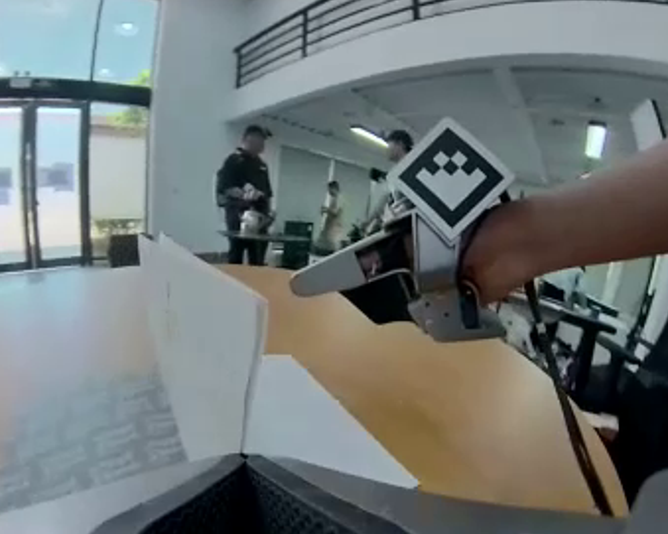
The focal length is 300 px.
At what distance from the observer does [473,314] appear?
0.25 meters

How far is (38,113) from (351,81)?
3.86 meters

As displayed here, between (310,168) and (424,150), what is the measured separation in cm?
603.4

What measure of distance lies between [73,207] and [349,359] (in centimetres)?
448.6

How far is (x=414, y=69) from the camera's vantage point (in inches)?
101.43

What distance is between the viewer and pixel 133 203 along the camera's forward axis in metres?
3.70

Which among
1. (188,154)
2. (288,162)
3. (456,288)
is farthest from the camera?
(288,162)

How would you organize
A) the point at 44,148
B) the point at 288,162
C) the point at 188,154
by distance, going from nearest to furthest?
1. the point at 44,148
2. the point at 188,154
3. the point at 288,162

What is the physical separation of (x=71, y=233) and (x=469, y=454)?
15.382 ft

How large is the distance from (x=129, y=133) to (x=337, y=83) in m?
2.92

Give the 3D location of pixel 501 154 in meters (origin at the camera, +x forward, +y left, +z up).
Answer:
(5.043, -2.881, 1.910)

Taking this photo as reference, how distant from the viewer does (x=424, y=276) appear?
23.5 cm

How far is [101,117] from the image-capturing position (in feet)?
10.30

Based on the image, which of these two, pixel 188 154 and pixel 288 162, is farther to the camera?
pixel 288 162

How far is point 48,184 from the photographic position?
9.041ft

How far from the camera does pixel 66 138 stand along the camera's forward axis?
2837 millimetres

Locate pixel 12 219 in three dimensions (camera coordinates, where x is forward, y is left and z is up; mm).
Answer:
(2437, 3999, 826)

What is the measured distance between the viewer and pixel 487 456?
27.6 cm

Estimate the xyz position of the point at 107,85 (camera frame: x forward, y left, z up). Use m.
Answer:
(3.076, 2.853, 2.677)

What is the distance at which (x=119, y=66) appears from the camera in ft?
10.29

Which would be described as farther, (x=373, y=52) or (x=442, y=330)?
(x=373, y=52)

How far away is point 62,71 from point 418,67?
4211 mm
